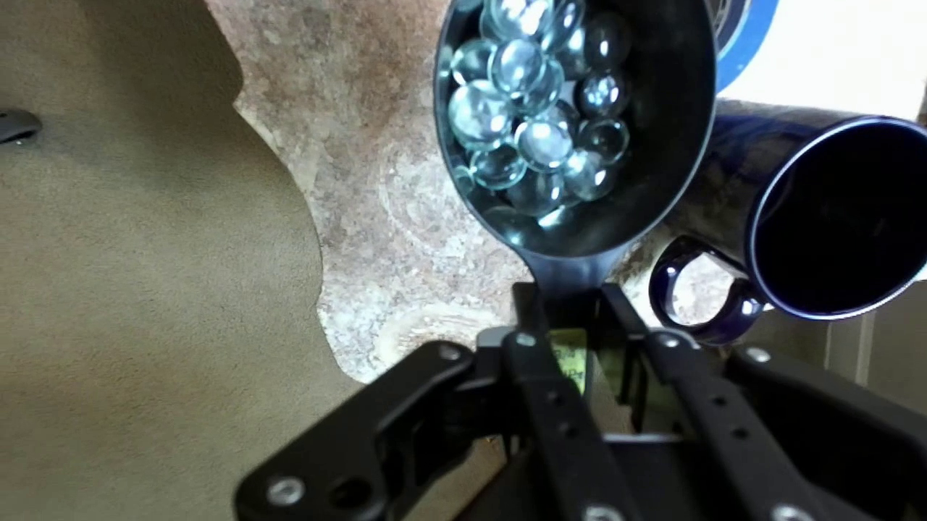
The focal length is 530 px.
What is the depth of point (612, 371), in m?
0.147
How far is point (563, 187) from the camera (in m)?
0.177
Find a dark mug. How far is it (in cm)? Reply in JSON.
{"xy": [799, 210], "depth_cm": 25.8}
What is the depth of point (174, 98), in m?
0.772
